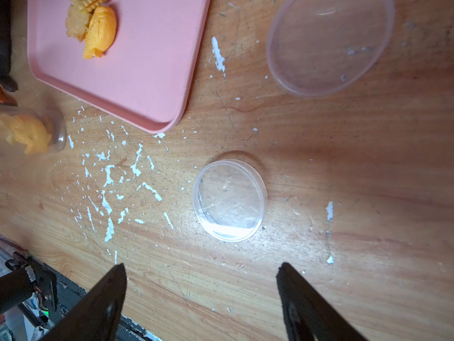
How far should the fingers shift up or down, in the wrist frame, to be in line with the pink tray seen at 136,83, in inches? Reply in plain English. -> Approximately 2.6 in up.
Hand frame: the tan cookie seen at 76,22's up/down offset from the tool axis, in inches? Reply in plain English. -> 4.9 in up in the wrist view.
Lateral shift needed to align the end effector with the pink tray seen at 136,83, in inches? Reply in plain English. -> About 2.9 in left, I think.
